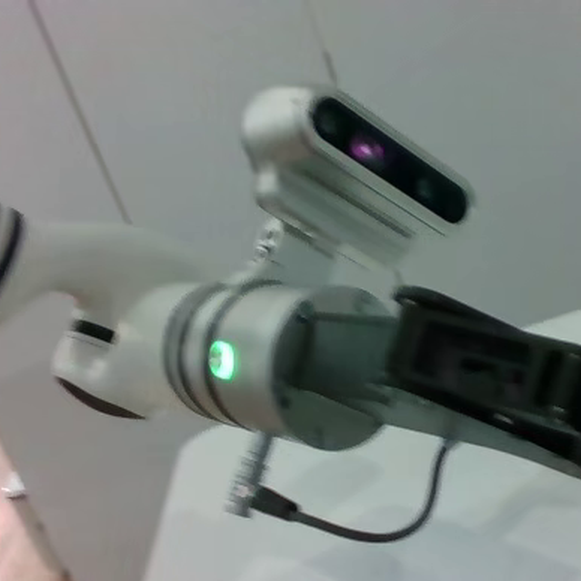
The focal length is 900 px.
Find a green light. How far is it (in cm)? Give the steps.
Pixel: (223, 363)
Edge pixels: (222, 340), (222, 379)
Apparent size = 379 - 340 = 39 px
Real size ~ 1.3 cm
Distance = focal length * real size / apparent size = 900 * 1.3 / 39 = 30.0 cm
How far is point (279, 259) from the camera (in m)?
0.335
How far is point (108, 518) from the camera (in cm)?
135.2
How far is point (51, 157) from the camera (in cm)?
105.2
